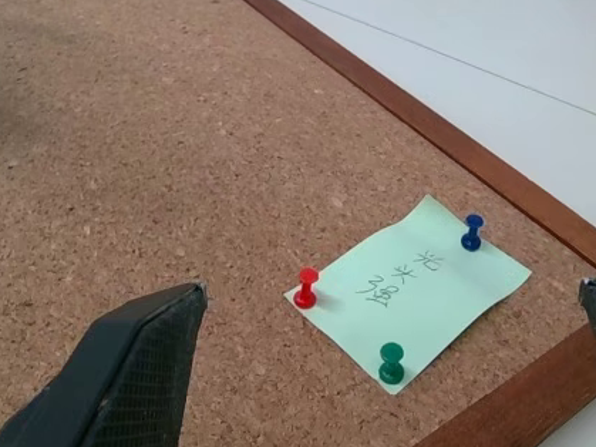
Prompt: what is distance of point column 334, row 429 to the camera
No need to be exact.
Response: 6 inches

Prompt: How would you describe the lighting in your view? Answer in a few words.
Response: Soft, fairly even light

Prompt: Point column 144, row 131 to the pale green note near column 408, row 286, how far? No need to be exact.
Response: 5 inches

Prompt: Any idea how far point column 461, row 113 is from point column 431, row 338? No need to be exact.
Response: 7 inches

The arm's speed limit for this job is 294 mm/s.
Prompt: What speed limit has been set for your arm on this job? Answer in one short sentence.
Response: My arm's speed limit is 294 mm/s.

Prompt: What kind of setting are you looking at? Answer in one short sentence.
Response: It is a brown bulletin board with a wooden frame next to a white surface.

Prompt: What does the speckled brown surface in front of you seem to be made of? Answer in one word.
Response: Cork

